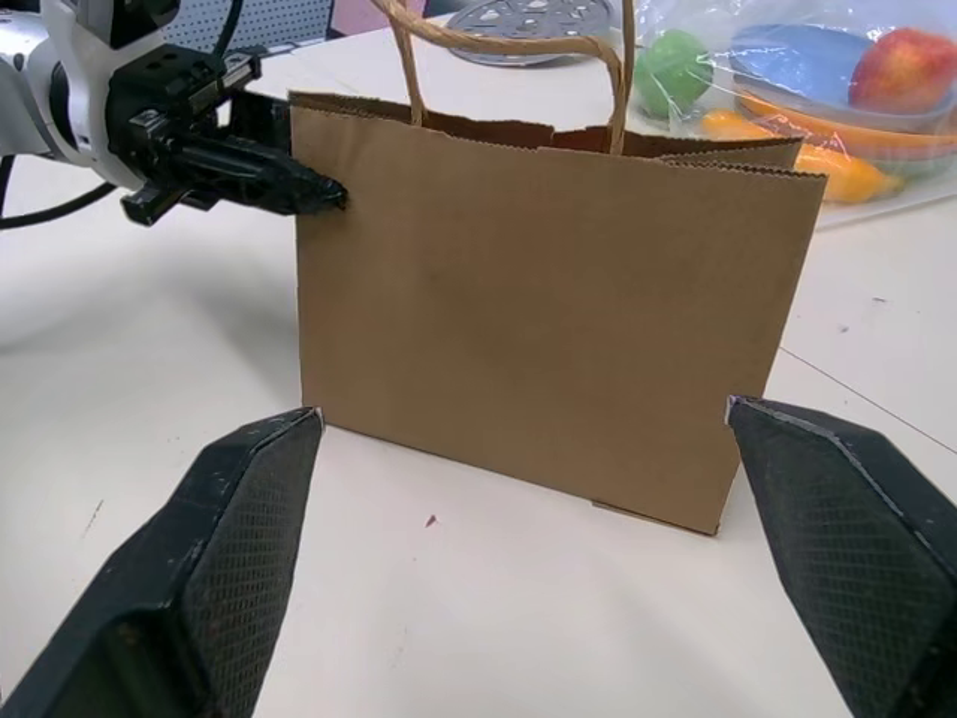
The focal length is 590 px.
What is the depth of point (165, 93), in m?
0.227
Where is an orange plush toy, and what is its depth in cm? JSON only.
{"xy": [905, 74], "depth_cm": 42.7}
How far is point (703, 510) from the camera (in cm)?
24.2
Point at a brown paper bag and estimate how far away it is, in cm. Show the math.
Position in the image: (540, 307)
Edge pixels: (344, 184), (786, 315)
Size in pixels = √((786 - 344)² + (315 - 184)²) = 461 px
Real size ≈ 16.7 cm
Distance = focal length · real size / size in pixels = 590 · 16.7 / 461 = 21.4 cm
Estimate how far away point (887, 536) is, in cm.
6.4
